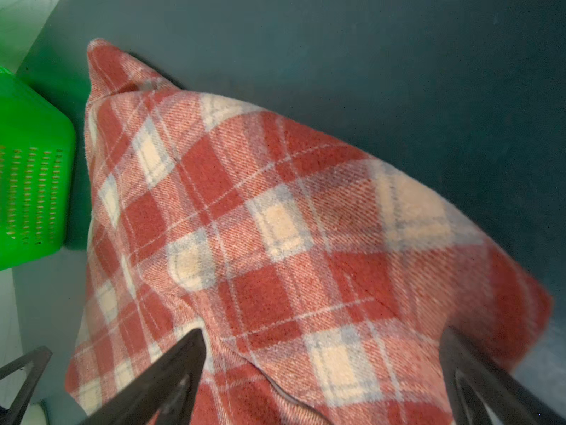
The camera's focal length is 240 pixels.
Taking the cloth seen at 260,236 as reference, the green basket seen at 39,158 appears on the left side in the photo.
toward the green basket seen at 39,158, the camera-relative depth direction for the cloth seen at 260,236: farther
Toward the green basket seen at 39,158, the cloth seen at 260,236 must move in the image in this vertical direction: up.
